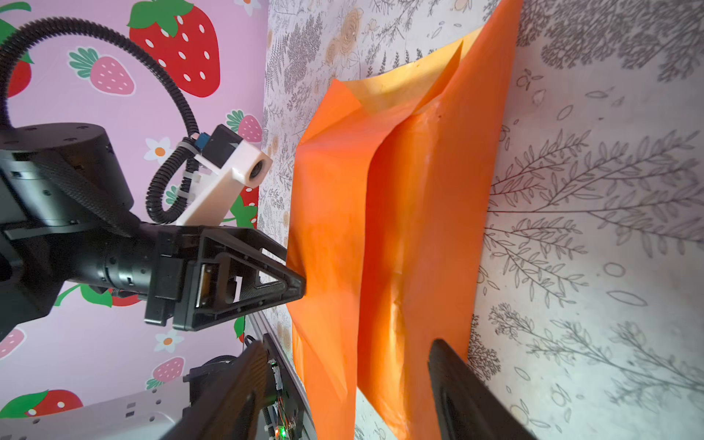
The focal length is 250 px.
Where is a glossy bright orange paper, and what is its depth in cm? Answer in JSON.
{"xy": [375, 321], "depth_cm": 13.1}
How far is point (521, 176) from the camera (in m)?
0.140
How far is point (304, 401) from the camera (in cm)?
37.4
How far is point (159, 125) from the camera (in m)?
0.549
